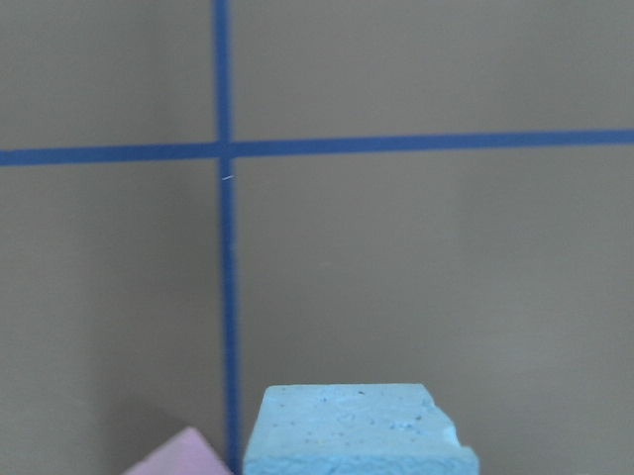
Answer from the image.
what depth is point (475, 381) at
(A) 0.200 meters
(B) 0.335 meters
B
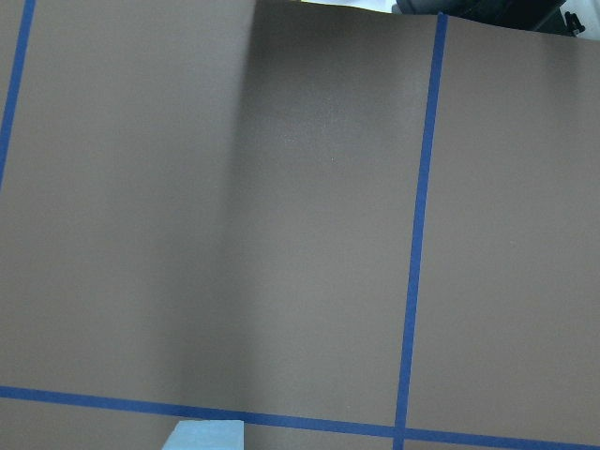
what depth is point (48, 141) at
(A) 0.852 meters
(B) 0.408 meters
B
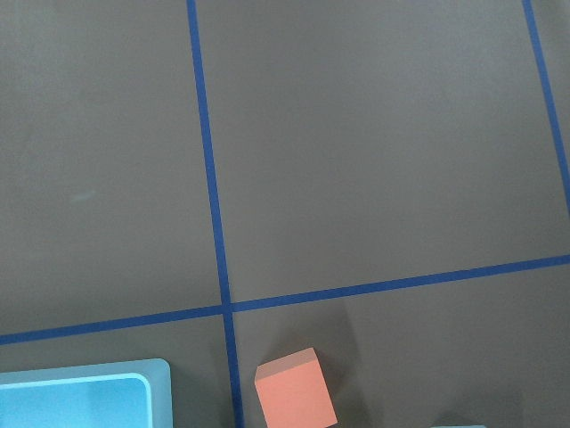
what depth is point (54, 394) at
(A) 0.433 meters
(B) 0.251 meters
A
